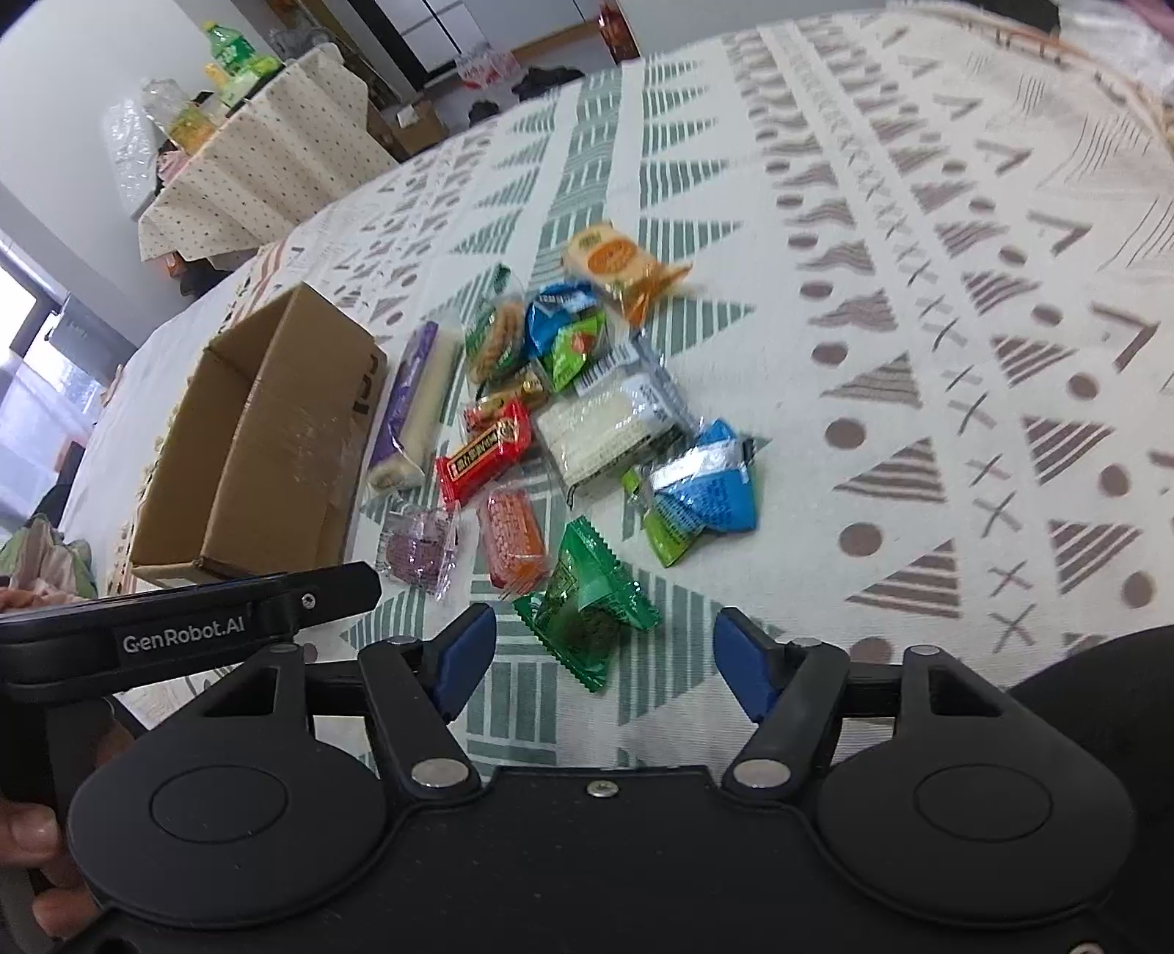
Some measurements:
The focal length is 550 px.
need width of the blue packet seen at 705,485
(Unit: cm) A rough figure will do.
Approx. 4 centimetres

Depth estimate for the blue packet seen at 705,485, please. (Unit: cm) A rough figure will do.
Approx. 22 centimetres

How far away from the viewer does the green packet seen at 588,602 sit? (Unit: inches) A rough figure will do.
Approx. 8 inches

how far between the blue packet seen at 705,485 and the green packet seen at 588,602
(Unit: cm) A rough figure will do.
Approx. 7 centimetres

